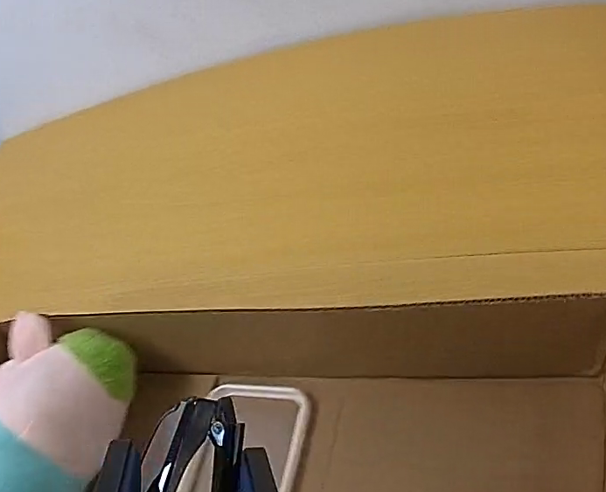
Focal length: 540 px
Prompt: what's the real distance point (125, 386) to point (73, 70)
I need it in millimeters. No need to be exact.
Response: 620 mm

Prompt: How far is point (73, 70) from where the picture was taken (millimeters)? No need to be exact.
Response: 765 mm

Prompt: Can you tell me which is farther away, point (414, 335) or point (146, 232)?
Response: Point (146, 232)

